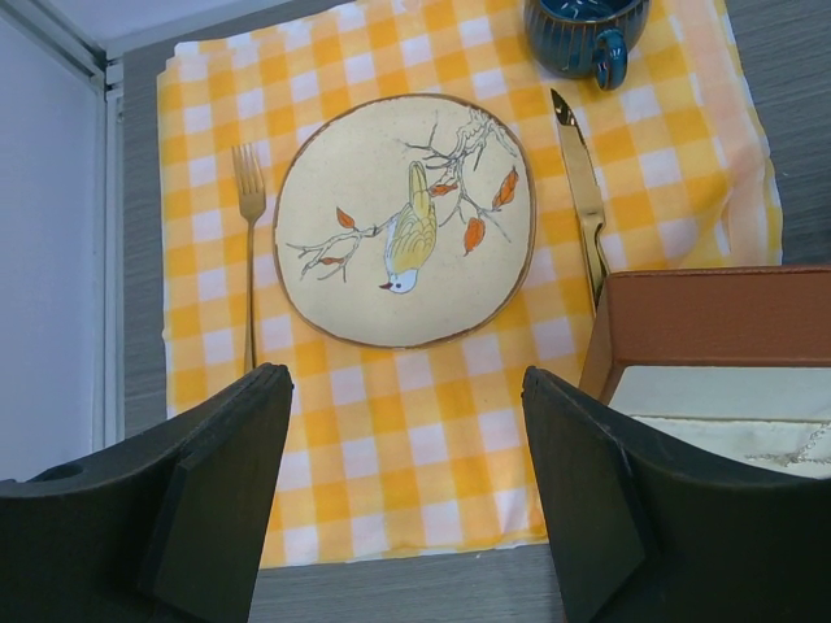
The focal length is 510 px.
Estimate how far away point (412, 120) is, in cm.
39.3
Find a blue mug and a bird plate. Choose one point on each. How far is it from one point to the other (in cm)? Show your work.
Blue mug: pixel (578, 38), depth ≈ 34.1 cm
Bird plate: pixel (405, 214), depth ≈ 38.4 cm
Gap in the image plane ≈ 16.2 cm
Depth gap = 38.4 - 34.1 = 4.3 cm
Straight-line distance = √(gap in the image plane² + depth gap²) = √(16.2² + 4.3²) = 16.8 cm
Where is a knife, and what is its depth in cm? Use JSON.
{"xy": [587, 197], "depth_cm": 36.6}
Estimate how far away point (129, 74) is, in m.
0.487
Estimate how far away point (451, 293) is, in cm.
36.4
